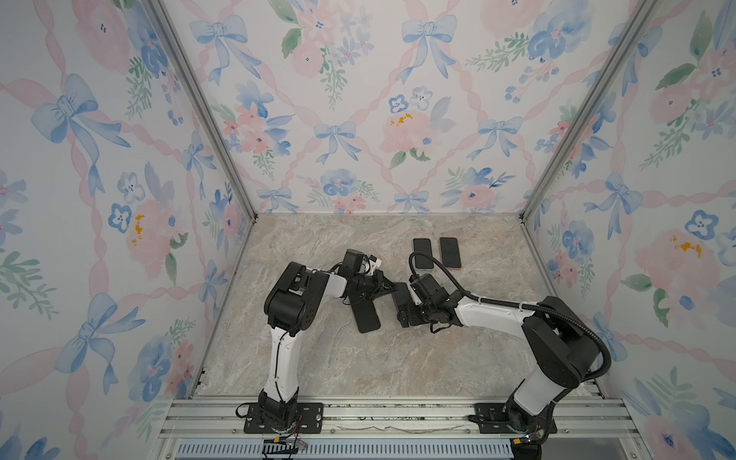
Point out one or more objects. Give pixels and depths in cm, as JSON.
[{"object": "black phone", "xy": [450, 258], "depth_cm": 108.6}, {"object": "aluminium rail frame", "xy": [612, 418], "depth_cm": 77.5}]
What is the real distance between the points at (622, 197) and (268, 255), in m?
1.145
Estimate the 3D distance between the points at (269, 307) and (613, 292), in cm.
92.8
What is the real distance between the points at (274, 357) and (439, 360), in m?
0.492
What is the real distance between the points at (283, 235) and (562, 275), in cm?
107.1
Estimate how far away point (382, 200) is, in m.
1.220
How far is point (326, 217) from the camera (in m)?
1.233
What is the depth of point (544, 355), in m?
0.482
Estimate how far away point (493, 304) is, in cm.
58.8
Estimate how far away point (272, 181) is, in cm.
113.6
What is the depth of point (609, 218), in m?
0.832
